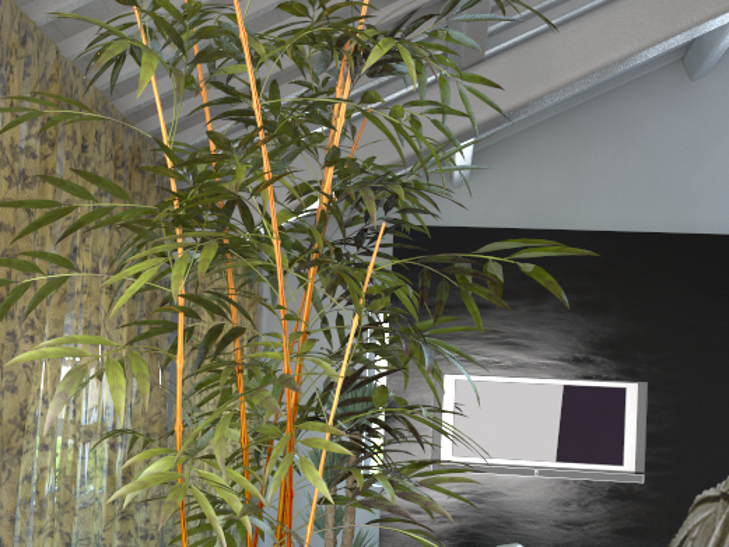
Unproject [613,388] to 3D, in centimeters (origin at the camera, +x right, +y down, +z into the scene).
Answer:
(158, 74, 806)

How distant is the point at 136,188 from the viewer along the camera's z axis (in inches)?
511

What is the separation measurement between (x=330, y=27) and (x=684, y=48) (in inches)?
319

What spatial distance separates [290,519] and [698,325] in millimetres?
6090

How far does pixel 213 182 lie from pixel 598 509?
20.2 feet

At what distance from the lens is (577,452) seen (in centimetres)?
803

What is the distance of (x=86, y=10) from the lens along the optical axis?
474 centimetres

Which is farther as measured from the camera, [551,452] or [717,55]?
[717,55]

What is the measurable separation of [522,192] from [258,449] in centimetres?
750

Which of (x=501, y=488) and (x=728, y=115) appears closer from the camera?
(x=501, y=488)

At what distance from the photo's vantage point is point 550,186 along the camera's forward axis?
32.8 feet

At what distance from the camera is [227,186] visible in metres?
2.05

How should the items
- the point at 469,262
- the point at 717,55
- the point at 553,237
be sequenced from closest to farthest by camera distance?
the point at 469,262, the point at 553,237, the point at 717,55

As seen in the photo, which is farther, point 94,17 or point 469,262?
point 94,17

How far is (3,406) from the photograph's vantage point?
969 cm

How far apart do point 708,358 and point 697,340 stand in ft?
0.44

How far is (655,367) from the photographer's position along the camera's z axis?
811 centimetres

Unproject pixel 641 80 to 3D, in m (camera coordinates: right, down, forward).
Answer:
(2.15, -1.50, 10.07)

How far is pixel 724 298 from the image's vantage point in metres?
8.15

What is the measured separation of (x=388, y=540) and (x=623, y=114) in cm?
404

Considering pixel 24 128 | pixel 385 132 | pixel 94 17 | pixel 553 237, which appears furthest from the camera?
pixel 553 237

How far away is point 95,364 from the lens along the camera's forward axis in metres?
11.7

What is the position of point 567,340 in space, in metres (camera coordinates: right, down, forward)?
(1.30, 0.44, 8.17)
